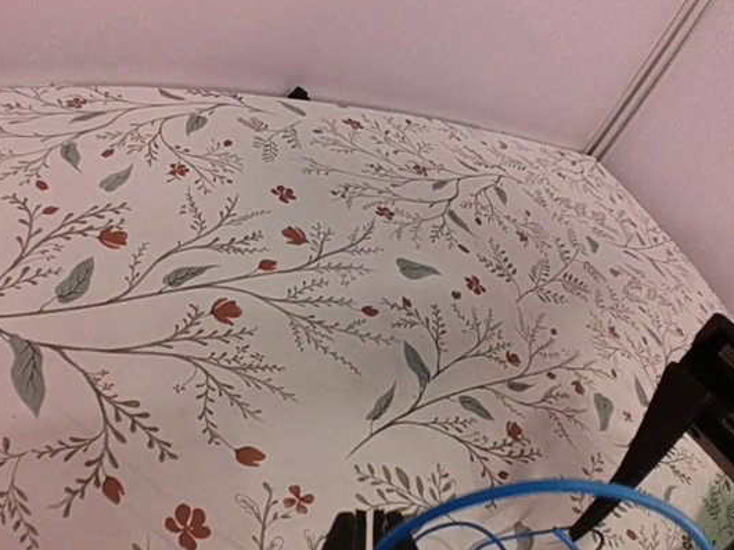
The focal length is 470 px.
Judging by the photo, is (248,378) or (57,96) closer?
(248,378)

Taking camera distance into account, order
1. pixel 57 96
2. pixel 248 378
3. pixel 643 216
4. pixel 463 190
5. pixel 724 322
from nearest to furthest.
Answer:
pixel 724 322 → pixel 248 378 → pixel 57 96 → pixel 463 190 → pixel 643 216

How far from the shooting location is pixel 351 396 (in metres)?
0.218

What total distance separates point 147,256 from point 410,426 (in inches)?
6.16

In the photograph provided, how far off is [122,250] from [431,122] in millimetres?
368

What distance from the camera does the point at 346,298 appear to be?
261mm

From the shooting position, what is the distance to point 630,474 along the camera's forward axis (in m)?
0.147

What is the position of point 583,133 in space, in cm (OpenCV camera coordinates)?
(36.4, -24.0, 71.7)

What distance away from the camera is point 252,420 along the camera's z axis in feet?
0.621

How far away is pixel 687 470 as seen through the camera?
0.906 ft

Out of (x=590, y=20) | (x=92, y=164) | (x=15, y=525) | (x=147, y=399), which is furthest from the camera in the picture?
(x=590, y=20)

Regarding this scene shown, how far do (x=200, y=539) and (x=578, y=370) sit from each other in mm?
260

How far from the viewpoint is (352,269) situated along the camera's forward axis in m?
0.280

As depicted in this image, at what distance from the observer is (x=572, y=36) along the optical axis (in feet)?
1.744

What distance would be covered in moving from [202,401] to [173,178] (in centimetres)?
15.1

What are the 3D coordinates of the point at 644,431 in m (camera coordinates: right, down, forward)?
(0.104, 0.058, 0.149)

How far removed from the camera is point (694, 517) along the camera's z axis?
24.6 cm

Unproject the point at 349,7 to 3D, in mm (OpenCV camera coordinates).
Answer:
(-16, -249, 393)

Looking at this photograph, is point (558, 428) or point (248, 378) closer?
point (248, 378)

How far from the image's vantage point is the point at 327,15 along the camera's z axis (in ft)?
1.282

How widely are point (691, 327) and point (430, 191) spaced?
1.111 ft

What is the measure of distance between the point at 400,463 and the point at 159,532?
0.358 ft

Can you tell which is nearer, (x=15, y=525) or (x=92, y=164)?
(x=15, y=525)
